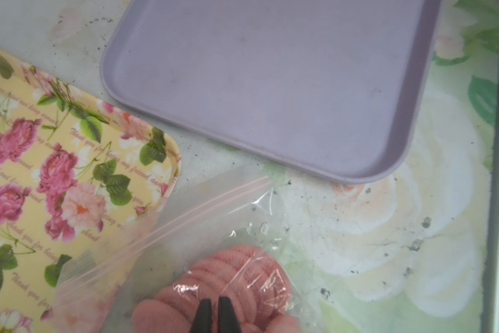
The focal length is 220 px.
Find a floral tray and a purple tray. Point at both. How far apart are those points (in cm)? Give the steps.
Floral tray: pixel (10, 200), depth ≈ 16.6 cm
Purple tray: pixel (267, 81), depth ≈ 16.6 cm
Offset in the image plane ≈ 20.9 cm
Depth offset = 16.6 - 16.6 = 0.0 cm
Distance = sqrt(offset in the image plane^2 + depth offset^2) = sqrt(20.9^2 + 0.0^2) = 20.9 cm
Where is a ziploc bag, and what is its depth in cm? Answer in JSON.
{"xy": [216, 214], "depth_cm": 15.0}
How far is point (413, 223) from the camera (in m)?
0.135
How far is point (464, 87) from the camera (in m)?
0.150
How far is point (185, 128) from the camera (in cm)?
16.0
